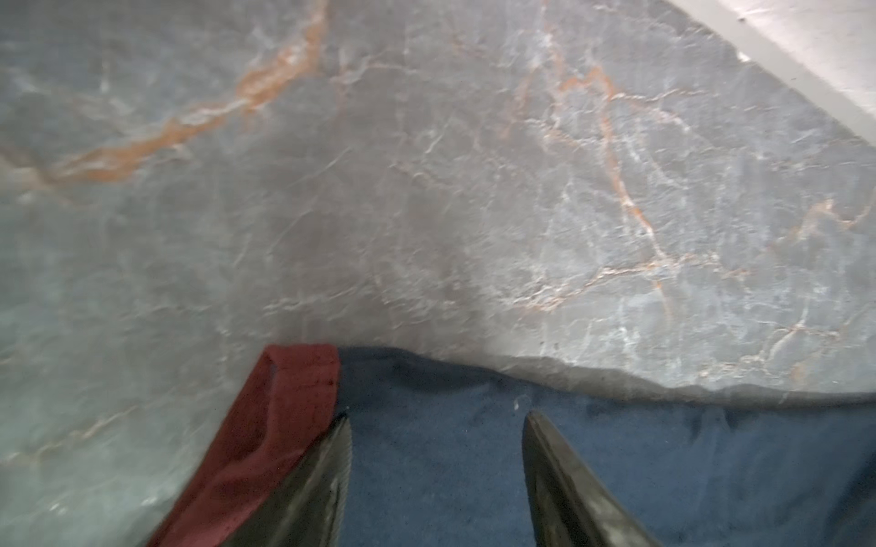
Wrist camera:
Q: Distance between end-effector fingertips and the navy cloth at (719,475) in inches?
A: 6.8 inches
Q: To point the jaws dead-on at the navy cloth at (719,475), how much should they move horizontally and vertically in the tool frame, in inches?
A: right 5.9 inches, then down 3.0 inches
